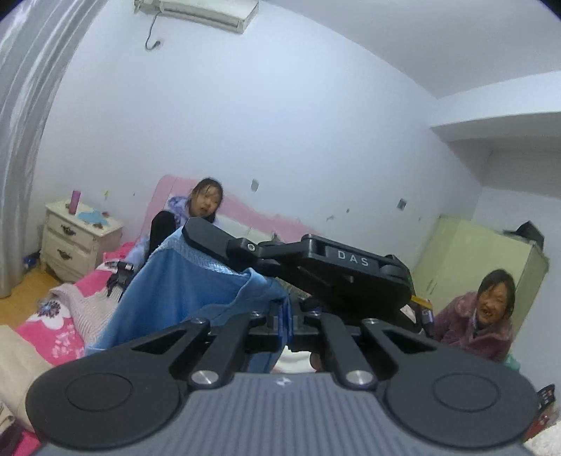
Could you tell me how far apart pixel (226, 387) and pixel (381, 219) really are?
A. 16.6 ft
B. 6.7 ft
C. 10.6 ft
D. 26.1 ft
B
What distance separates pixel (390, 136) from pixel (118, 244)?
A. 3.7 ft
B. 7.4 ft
B
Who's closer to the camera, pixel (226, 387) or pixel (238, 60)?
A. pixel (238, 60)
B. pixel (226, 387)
B
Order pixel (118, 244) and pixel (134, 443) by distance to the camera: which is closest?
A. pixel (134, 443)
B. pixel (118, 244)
A
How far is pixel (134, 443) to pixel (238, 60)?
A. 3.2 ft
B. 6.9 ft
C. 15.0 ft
B
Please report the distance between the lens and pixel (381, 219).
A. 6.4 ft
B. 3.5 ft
A
